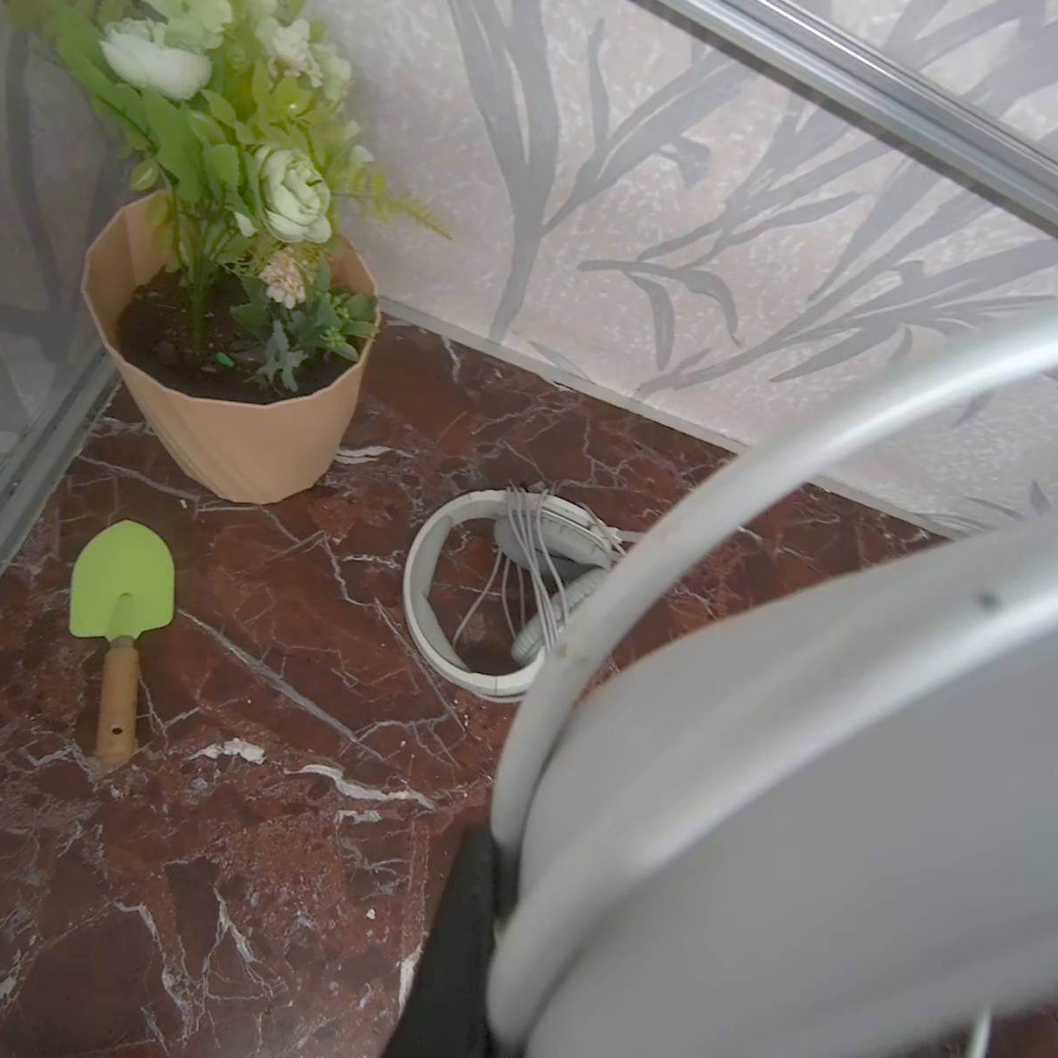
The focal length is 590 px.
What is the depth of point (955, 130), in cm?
45.9
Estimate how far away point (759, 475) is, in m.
0.06
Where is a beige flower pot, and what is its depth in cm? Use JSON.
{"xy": [257, 450], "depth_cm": 45.2}
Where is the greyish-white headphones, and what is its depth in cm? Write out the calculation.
Position in the image: (562, 548)
Opposite edges: (431, 667), (555, 496)
Size in the image = sqrt((555 - 431)^2 + (667 - 496)^2) = 211 px
Real size ≈ 18.2 cm
Depth = focal length * real size / size in the image = 590 * 18.2 / 211 = 50.9 cm
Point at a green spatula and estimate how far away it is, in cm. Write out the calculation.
Position in the image: (122, 575)
Opposite edges: (117, 765), (124, 521)
Size in the image = sqrt((124 - 117)^2 + (765 - 521)^2) = 244 px
Real size ≈ 19.2 cm
Depth = focal length * real size / size in the image = 590 * 19.2 / 244 = 46.4 cm
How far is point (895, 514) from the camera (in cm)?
84.8
